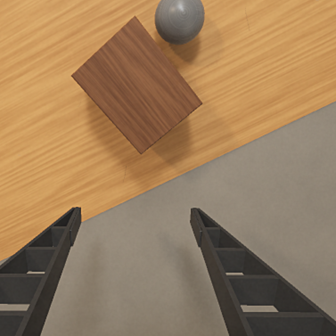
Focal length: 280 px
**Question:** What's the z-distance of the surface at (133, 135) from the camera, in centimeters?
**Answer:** 15.8 cm.

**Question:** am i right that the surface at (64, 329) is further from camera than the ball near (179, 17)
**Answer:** Yes.

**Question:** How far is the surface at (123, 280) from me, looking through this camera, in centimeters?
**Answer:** 24.9 cm.

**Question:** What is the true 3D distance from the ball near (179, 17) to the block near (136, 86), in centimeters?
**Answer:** 4.9 cm.

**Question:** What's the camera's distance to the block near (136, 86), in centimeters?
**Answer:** 15.0 cm.

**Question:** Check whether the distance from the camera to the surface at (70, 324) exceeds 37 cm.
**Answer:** No.

